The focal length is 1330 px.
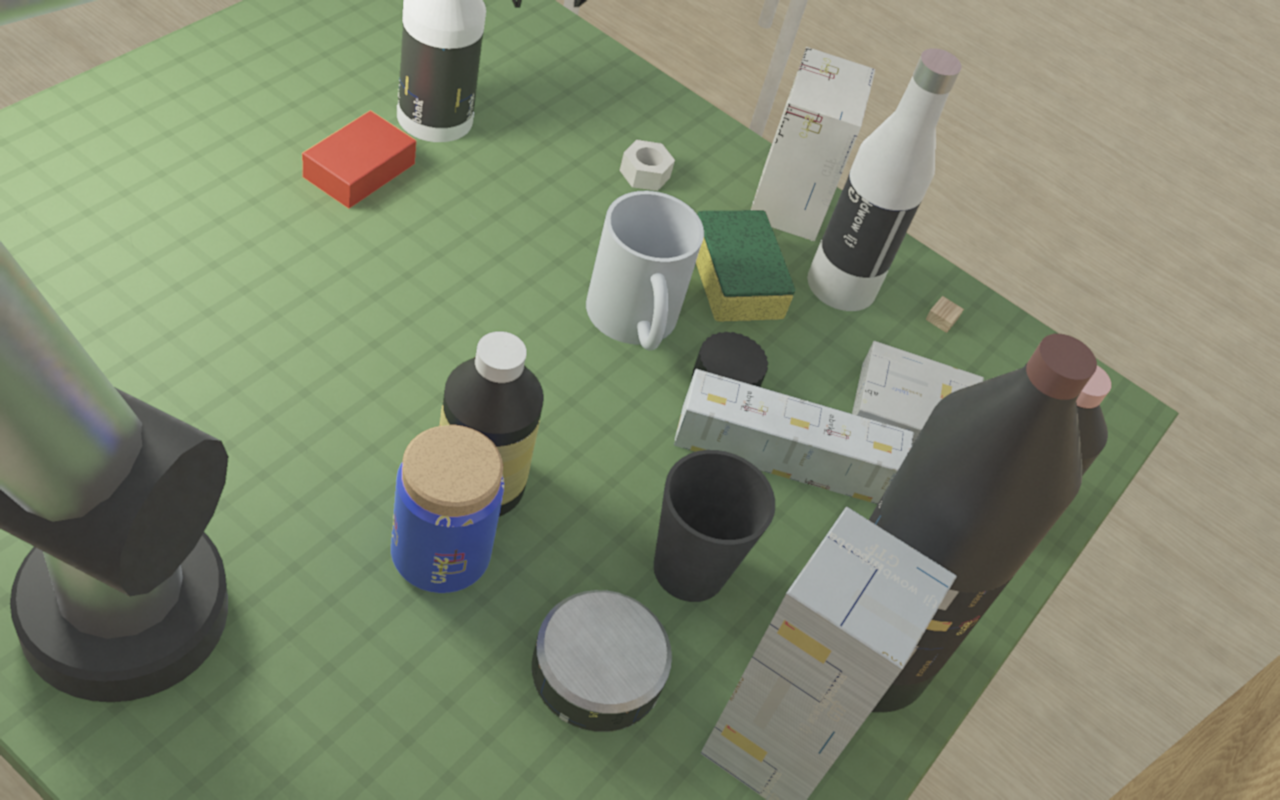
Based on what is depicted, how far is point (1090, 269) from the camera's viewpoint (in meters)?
2.460

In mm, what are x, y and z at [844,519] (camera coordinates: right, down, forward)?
(110, 64, 712)

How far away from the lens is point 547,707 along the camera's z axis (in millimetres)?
823

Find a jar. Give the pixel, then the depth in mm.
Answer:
(446,508), 786 mm

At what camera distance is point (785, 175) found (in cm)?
110.1

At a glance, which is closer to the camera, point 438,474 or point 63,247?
point 438,474

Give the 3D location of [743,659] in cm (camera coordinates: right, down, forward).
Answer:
(6.8, 17.1, 87.5)

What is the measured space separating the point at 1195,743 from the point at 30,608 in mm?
1017

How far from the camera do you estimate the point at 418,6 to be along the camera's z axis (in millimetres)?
1044

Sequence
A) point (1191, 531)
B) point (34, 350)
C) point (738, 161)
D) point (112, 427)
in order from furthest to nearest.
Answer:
point (1191, 531)
point (738, 161)
point (112, 427)
point (34, 350)

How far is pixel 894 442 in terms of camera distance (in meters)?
0.959

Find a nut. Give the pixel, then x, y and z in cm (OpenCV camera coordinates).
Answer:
[647,165], at (0.7, -20.6, 116.5)

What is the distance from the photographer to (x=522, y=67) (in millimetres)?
1217

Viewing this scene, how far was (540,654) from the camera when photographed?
32.00 inches

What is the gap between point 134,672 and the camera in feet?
2.481

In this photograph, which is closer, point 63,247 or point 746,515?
point 746,515

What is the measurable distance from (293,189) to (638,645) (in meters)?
0.487

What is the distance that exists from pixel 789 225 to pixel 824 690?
52.7 centimetres

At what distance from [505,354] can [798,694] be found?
10.58 inches
